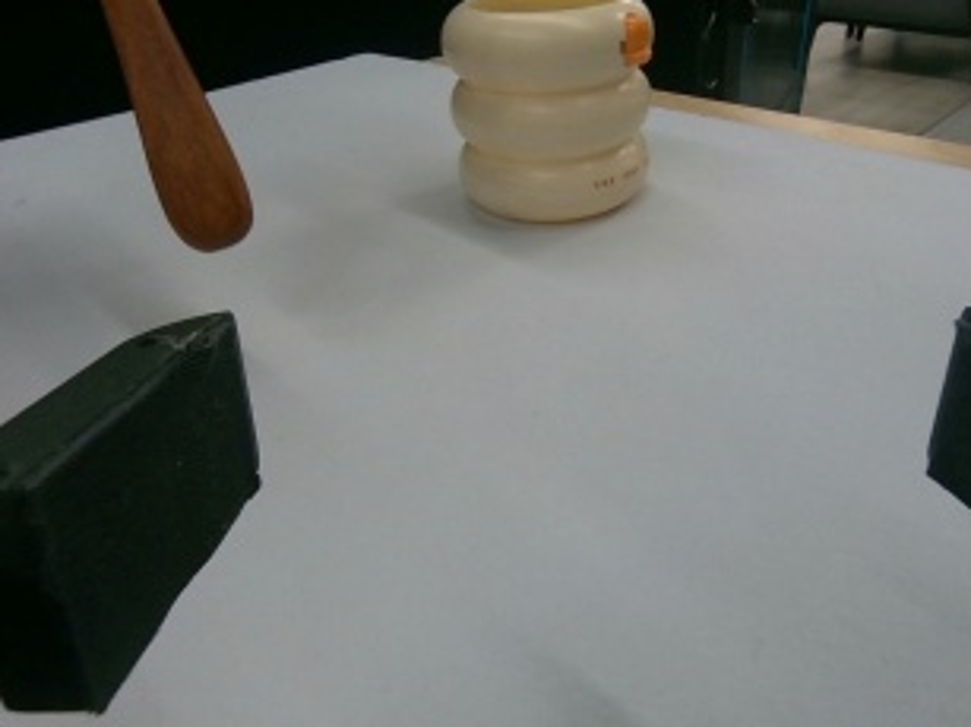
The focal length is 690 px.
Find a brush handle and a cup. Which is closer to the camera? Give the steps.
Brush handle: at (172, 112), depth ~ 22.5 cm
Cup: at (555, 99), depth ~ 31.9 cm
Comparison: 22.5 < 31.9
Closer to the camera: brush handle
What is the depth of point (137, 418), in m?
0.069
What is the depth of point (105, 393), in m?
0.069
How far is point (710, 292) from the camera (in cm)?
29.3
